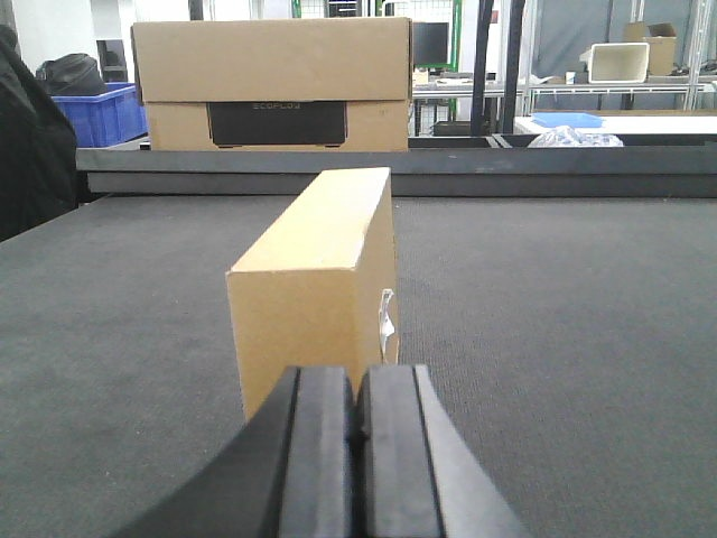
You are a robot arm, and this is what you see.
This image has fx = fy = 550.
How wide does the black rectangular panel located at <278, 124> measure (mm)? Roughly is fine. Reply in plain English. To fit around the black rectangular panel located at <278, 124>, the fingers should spread 71 millimetres.
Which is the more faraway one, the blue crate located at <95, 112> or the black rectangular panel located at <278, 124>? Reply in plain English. From the camera's viewpoint, the farther of the blue crate located at <95, 112> and the black rectangular panel located at <278, 124> is the blue crate.
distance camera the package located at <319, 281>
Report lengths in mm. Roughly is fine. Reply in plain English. The scene depth at the package located at <319, 281> is 203 millimetres.
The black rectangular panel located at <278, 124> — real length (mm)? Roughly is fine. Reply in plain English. In the real world, the longest dimension of the black rectangular panel located at <278, 124> is about 240 millimetres.
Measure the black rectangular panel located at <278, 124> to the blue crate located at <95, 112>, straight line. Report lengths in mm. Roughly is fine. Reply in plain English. Measured point to point, the black rectangular panel located at <278, 124> and the blue crate located at <95, 112> are 872 millimetres apart.
